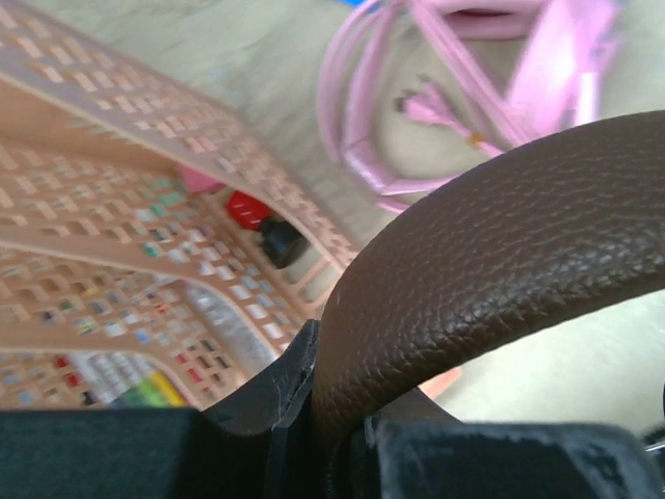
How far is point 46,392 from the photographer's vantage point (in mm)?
368

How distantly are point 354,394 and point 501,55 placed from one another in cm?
36.6

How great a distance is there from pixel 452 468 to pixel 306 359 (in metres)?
0.075

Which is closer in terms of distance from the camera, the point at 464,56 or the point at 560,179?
the point at 560,179

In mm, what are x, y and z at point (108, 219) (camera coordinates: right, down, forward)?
(-148, -20, 306)

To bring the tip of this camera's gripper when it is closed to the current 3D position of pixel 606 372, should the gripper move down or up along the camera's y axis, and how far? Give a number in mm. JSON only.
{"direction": "down", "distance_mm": 72}

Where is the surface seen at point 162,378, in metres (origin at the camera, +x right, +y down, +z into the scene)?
(-0.150, 0.115, 0.407)

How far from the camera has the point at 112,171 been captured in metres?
0.358

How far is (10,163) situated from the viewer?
0.277m

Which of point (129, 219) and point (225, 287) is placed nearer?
point (129, 219)

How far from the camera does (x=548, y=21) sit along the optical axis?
256 millimetres

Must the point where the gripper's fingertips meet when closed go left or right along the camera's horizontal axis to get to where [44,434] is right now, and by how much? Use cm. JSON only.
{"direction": "left", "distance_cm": 2.5}

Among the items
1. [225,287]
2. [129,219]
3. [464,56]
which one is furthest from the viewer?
[225,287]

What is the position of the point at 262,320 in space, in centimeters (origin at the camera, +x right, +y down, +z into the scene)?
(-5.4, 5.5, 35.3)

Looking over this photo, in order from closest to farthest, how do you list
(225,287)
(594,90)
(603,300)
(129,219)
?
(603,300) → (594,90) → (129,219) → (225,287)

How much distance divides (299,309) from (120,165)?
0.629ft

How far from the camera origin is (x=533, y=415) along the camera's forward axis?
1.170 ft

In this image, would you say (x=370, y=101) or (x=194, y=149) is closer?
(x=194, y=149)

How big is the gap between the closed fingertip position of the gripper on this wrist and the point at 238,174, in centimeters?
18.3

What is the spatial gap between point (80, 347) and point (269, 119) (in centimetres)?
24.6

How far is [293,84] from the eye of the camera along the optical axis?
1.366ft

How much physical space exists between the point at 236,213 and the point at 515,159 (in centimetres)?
35.2

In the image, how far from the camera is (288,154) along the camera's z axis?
0.420m

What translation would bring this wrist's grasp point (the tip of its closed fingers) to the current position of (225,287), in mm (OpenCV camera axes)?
(-86, 3, 204)

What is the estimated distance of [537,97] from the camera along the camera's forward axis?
0.266 m

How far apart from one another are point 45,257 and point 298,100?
0.244 m

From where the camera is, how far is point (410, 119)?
38.1 centimetres
